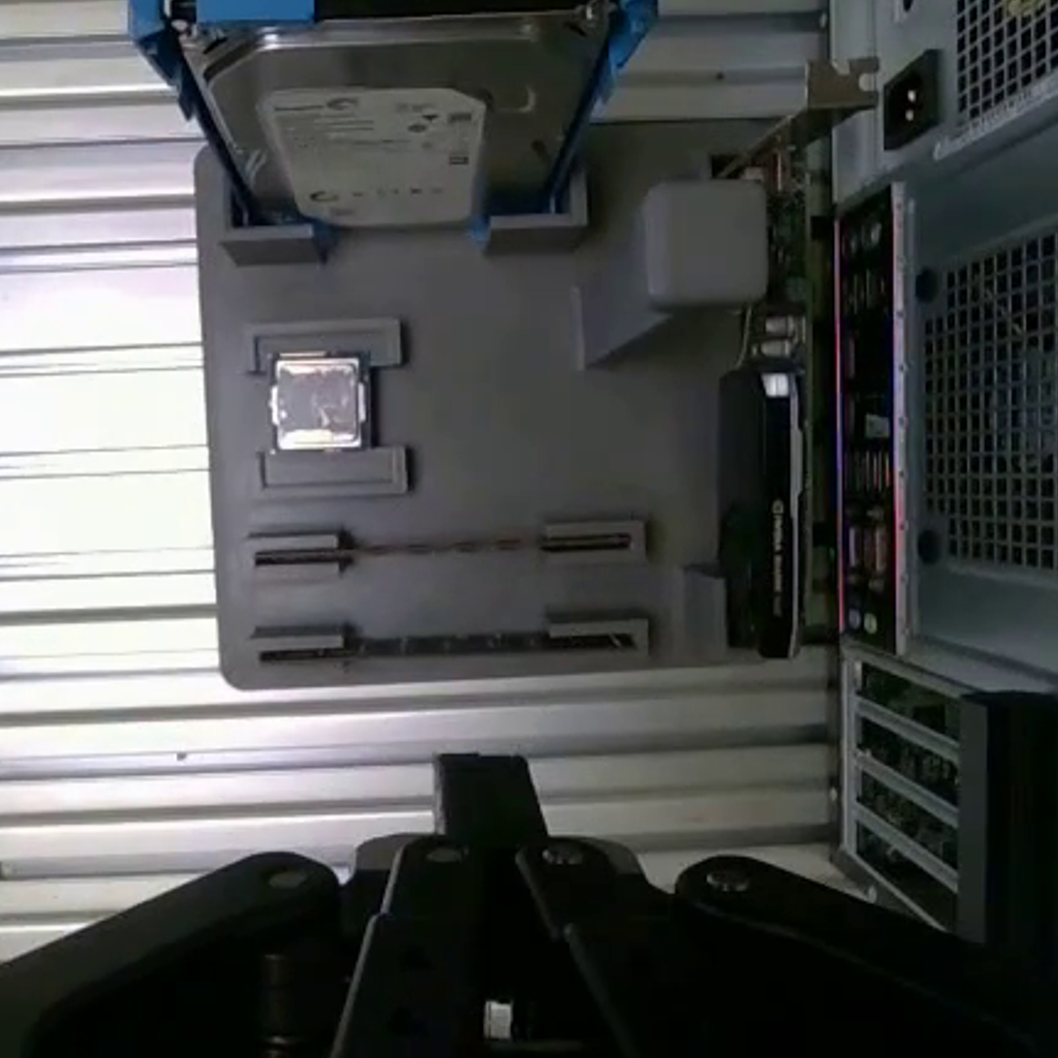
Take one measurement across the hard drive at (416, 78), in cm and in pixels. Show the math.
Real span ≈ 11.0 cm
Edge pixels: (172, 85), (614, 74)
Apparent span = sqrt((614 - 172)^2 + (85 - 74)^2) = 442 px
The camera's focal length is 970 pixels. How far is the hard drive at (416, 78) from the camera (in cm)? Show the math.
Distance from the camera = focal length * real span / apparent span = 970 * 11.0 / 442 = 24.1 cm
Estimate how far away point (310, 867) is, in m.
0.112
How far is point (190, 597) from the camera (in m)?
0.375
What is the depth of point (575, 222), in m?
0.326
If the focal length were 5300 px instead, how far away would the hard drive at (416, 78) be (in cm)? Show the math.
Distance from the camera = focal length * real span / apparent span = 5300 * 11.0 / 442 = 131.9 cm
